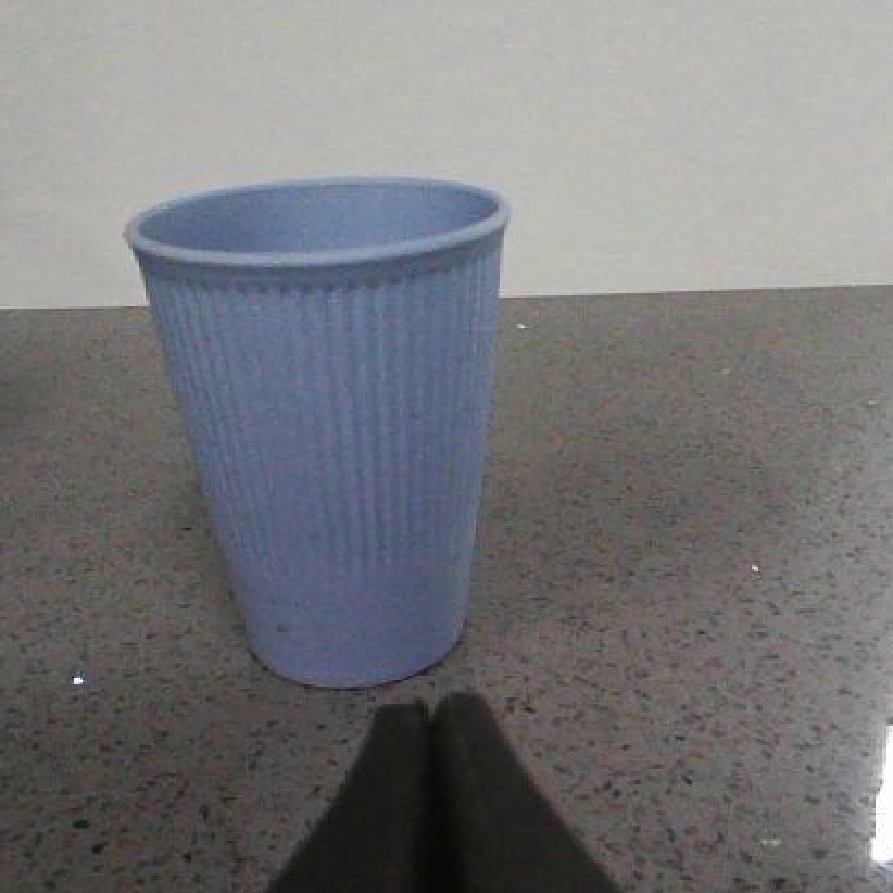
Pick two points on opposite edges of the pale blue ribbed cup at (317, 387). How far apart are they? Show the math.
Real size: about 12.5 cm
Endpoints: (317, 181), (317, 685)
Size in pixels = 685 - 181 = 504 px
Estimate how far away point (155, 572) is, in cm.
31.0
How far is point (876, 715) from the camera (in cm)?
24.0
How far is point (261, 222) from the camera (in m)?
0.27
